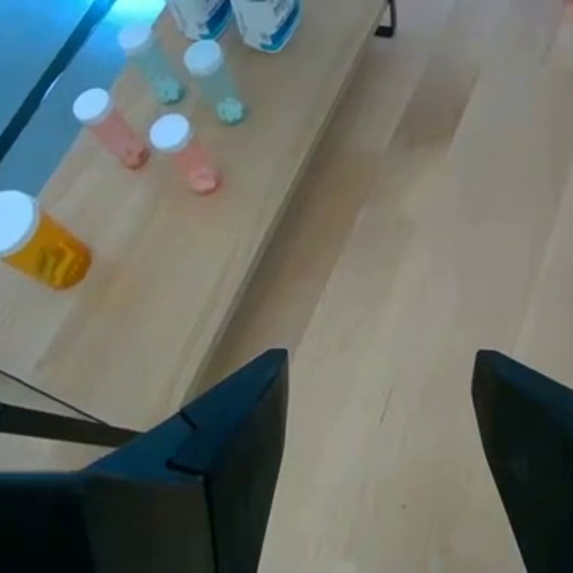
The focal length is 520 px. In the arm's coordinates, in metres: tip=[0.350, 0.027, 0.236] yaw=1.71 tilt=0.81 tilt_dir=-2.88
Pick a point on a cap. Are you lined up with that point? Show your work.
Cap: at (5, 215)
Going straight down, the gripper lands at: (401, 489)
Gap right in the picture ≈ -0.235 m
Gap up in the picture ≈ 0.154 m
Picture right, in the arm's axes = (cos(yaw), sin(yaw)) = (cos(1.71), sin(1.71)) = (-0.139, 0.990)
Picture up, in the arm's axes = (-sin(yaw), cos(yaw)) = (-0.990, -0.139)
Move = gap right * picture right + gap up * picture up = -0.235 * (-0.139, 0.990) + 0.154 * (-0.990, -0.139) = (-0.120, -0.254) m
Target = tip + move = (0.350, 0.027) + (-0.120, -0.254) = (0.230, -0.227) m
Length of the move = sqrt((-0.120)^2 + (-0.254)^2) = 0.281 m
Lined up (within 0.02 m)? 0.281 >= 0.02, so no
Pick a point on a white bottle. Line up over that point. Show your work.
White bottle: at (268, 23)
Going straight down, the gripper lands at: (401, 489)
Gap right in the picture ≈ -0.079 m
Gap up in the picture ≈ 0.325 m
Picture right, in the arm's axes = (cos(yaw), sin(yaw)) = (cos(1.71), sin(1.71)) = (-0.139, 0.990)
Picture up, in the arm's axes = (-sin(yaw), cos(yaw)) = (-0.990, -0.139)
Move = gap right * picture right + gap up * picture up = -0.079 * (-0.139, 0.990) + 0.325 * (-0.990, -0.139) = (-0.311, -0.123) m
Target = tip + move = (0.350, 0.027) + (-0.311, -0.123) = (0.039, -0.096) m
Length of the move = sqrt((-0.311)^2 + (-0.123)^2) = 0.334 m
Lined up to begin with (within 0.02 m)? 0.334 >= 0.02, so no
